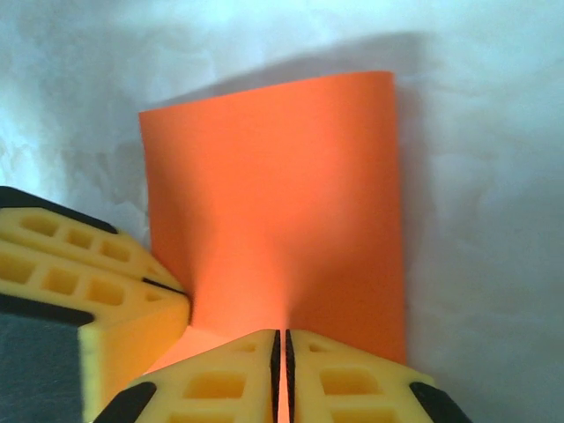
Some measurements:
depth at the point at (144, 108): 12 centimetres
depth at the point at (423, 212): 7 centimetres
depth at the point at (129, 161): 13 centimetres
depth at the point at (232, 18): 10 centimetres
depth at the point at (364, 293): 8 centimetres
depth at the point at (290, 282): 9 centimetres
